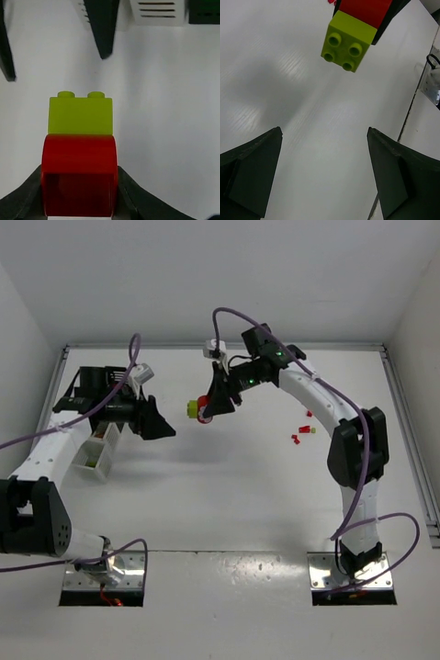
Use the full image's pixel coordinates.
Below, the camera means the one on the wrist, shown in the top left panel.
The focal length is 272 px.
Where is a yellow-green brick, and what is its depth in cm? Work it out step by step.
Location: (80, 114)
Opposite edges: (48, 112), (112, 114)
Apparent size = √((112 − 48)² + (114 − 112)²) = 64 px
Physical size ≈ 3.1 cm
Distance from the camera = focal length × physical size / apparent size = 272 × 3.1 / 64 = 13.2 cm
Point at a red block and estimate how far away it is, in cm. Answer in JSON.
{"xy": [80, 174], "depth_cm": 11.4}
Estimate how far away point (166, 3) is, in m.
0.369
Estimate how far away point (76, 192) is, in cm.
11.7
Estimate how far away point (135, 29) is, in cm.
42.7
